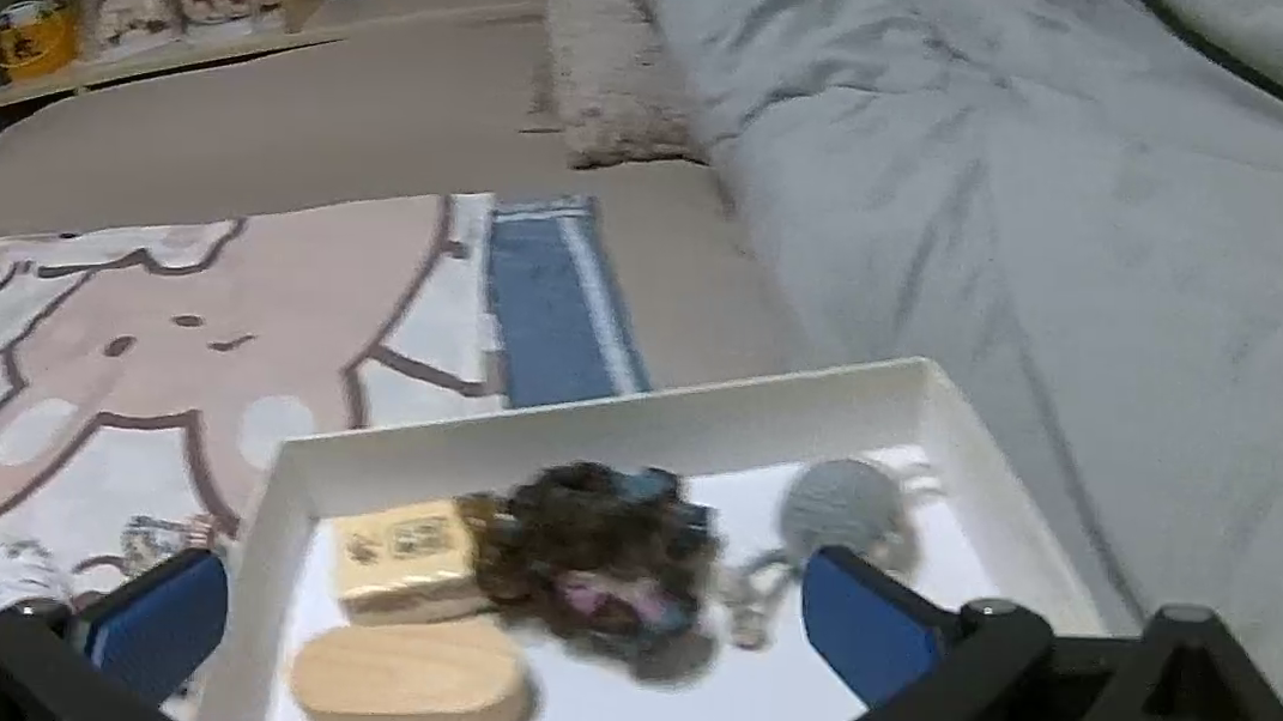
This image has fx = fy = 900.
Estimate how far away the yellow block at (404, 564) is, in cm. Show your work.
Actual span ≈ 6.0 cm
Edges: (333, 573), (475, 556)
Apparent span = √((475 - 333)² + (573 - 556)²) = 143 px
Depth = focal length · actual span / apparent span = 900 · 6.0 / 143 = 37.8 cm
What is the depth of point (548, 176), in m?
0.797
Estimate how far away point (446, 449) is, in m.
0.409
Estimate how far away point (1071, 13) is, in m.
0.531
